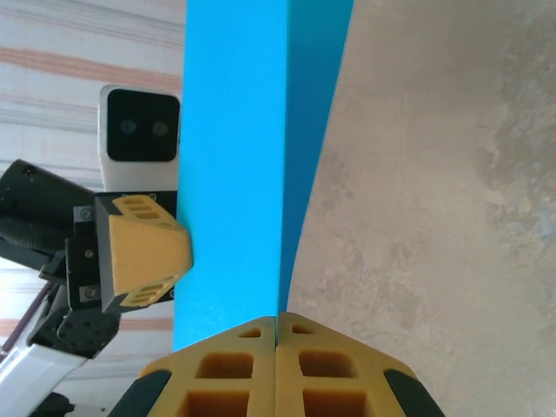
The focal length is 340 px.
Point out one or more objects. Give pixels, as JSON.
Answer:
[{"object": "paper", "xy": [231, 156]}]

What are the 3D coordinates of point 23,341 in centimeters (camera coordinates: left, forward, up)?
(22.0, 29.7, -11.8)

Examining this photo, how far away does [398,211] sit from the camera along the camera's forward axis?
0.370 m

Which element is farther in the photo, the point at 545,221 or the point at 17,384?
the point at 17,384

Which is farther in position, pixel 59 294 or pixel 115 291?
pixel 59 294

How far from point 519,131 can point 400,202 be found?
139 mm

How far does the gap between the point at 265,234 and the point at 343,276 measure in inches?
15.86

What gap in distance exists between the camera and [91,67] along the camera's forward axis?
25.53 inches

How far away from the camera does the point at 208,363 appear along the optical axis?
0.230ft

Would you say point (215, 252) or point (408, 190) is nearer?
point (215, 252)

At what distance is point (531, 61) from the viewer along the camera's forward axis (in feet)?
0.787

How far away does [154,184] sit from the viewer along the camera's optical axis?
0.687 ft

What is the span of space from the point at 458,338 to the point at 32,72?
0.775 meters

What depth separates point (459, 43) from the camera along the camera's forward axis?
0.304 metres

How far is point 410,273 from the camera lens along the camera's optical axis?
1.130 ft

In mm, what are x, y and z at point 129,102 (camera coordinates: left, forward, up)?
(83, 193, 59)

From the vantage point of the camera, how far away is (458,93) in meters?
0.301

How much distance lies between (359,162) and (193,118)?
1.163 ft
